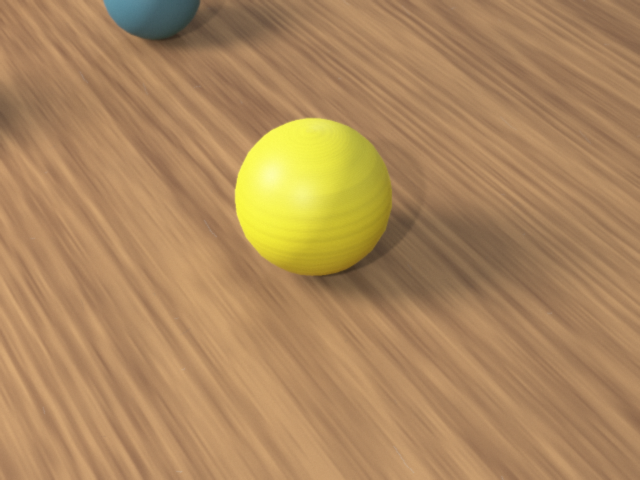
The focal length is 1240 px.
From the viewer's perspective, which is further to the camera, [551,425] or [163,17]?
[163,17]

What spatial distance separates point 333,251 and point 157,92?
0.209 meters

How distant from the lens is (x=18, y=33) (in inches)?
28.93

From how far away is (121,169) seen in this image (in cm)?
61.3

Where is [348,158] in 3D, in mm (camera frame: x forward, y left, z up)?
(502, -12, 33)

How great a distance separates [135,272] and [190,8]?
0.210 metres

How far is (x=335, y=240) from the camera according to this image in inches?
19.76

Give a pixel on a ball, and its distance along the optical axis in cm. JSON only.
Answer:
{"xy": [313, 197], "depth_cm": 49.5}

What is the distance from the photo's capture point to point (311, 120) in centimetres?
51.8

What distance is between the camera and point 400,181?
0.594 metres

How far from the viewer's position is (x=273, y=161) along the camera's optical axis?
0.502 m

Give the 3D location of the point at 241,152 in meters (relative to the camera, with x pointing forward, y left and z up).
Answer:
(0.620, 0.039, 0.044)

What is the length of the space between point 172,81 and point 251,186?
0.193 m

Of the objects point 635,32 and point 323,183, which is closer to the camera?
point 323,183

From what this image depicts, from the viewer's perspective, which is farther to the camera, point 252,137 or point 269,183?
point 252,137

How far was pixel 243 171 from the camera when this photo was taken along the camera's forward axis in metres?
0.516

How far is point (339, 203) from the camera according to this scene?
49.7 cm
